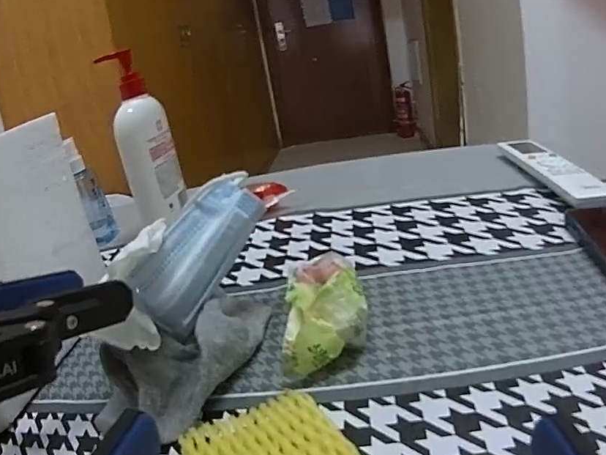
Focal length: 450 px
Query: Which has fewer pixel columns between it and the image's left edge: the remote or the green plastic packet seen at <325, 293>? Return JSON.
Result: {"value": "the green plastic packet"}
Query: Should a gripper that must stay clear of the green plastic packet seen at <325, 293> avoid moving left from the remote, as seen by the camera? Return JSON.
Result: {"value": "yes"}
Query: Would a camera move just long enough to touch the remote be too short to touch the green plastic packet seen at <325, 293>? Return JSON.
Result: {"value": "no"}
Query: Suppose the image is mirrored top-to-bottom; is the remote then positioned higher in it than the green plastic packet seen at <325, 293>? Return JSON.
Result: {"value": "no"}
